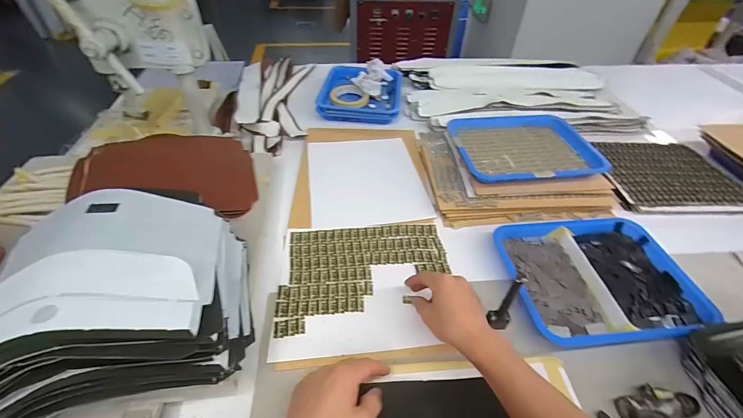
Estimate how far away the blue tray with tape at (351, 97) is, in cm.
93.1
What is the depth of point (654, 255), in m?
0.537
